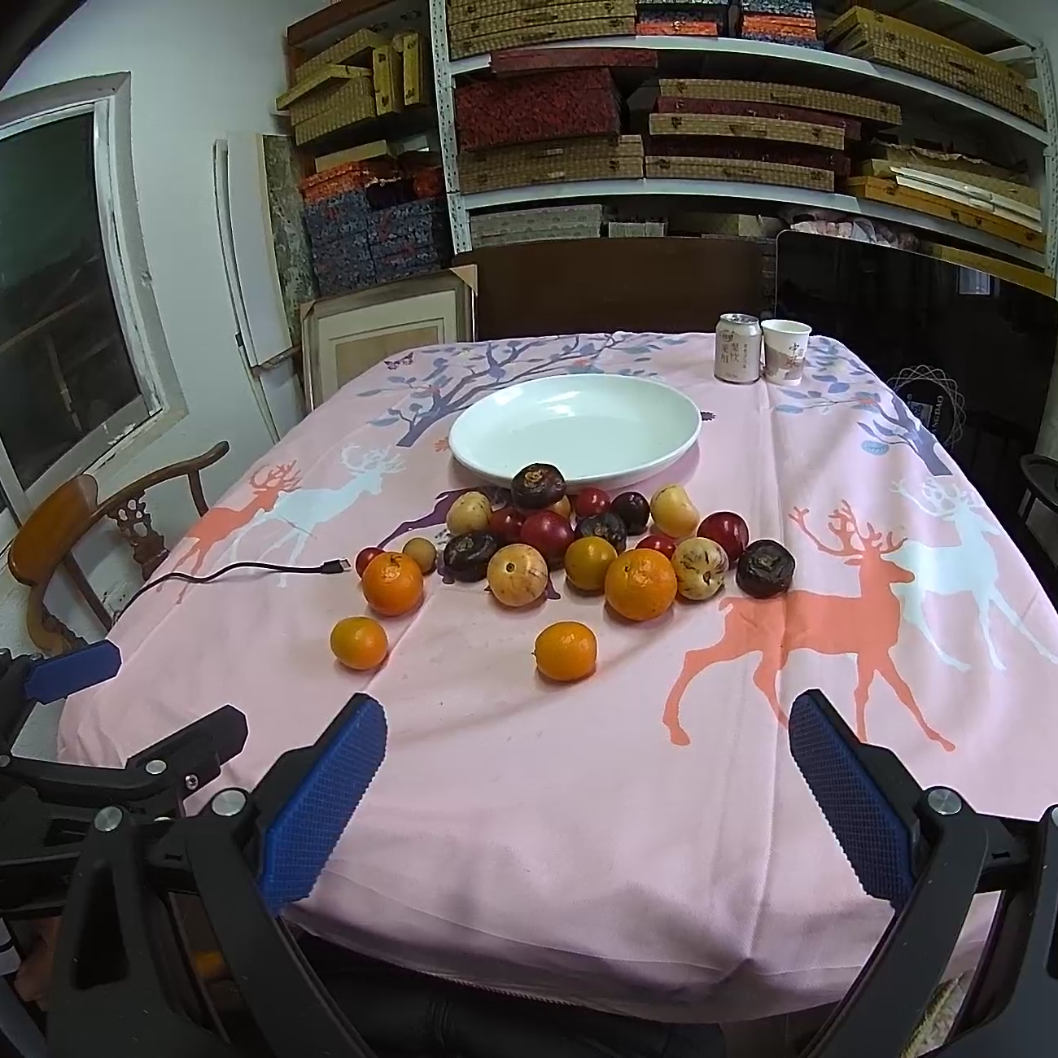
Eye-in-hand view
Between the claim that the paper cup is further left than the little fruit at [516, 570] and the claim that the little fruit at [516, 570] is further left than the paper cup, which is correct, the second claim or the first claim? The second claim.
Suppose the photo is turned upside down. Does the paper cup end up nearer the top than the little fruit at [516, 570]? No.
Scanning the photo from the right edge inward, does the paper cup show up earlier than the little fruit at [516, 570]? Yes.
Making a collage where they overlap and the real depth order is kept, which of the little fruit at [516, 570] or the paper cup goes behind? The paper cup.
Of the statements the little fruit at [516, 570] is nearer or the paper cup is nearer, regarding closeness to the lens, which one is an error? The paper cup is nearer.
